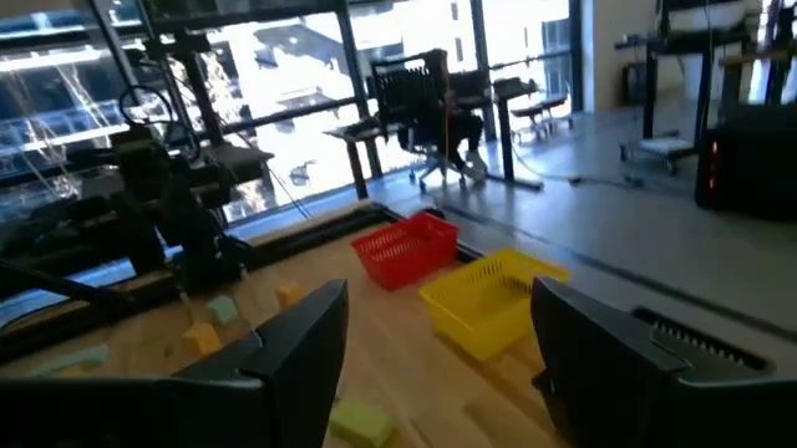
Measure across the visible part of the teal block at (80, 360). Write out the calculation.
Real size ≈ 11.1 cm
Opposite edges: (32, 371), (108, 354)
Size in the image = sqrt((108 - 32)^2 + (371 - 354)^2) = 78 px
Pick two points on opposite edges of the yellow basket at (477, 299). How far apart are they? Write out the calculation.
Real size ≈ 16.3 cm
Opposite edges: (439, 331), (556, 267)
Size in the image = sqrt((556 - 439)^2 + (331 - 267)^2) = 133 px
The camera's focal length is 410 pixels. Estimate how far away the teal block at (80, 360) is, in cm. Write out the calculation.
Depth = focal length * real size / size in the image = 410 * 11.1 / 78 = 58.3 cm
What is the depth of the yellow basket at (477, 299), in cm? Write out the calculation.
Depth = focal length * real size / size in the image = 410 * 16.3 / 133 = 50.2 cm
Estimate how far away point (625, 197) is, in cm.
284.4
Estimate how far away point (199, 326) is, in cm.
56.6
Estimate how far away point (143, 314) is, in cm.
70.1
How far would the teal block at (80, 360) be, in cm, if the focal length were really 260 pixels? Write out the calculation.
Depth = focal length * real size / size in the image = 260 * 11.1 / 78 = 37.0 cm
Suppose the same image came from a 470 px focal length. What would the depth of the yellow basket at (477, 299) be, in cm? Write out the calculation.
Depth = focal length * real size / size in the image = 470 * 16.3 / 133 = 57.6 cm
